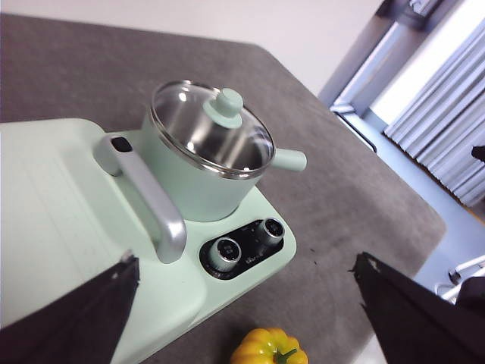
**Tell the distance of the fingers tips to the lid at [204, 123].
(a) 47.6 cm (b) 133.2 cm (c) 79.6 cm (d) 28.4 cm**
(d) 28.4 cm

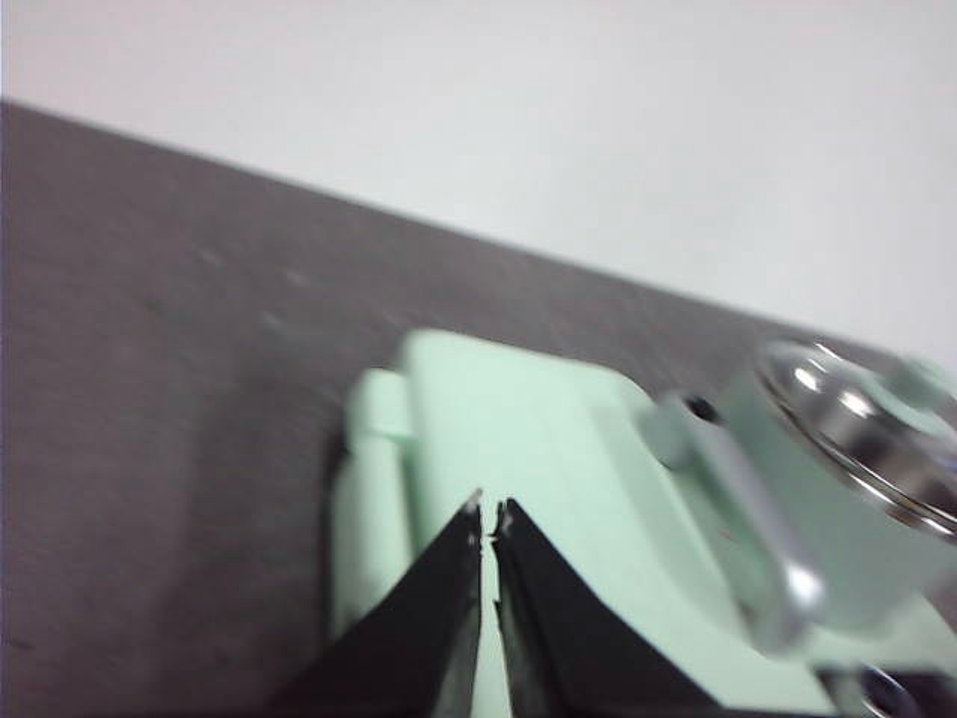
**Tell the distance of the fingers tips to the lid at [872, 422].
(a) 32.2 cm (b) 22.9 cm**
(a) 32.2 cm

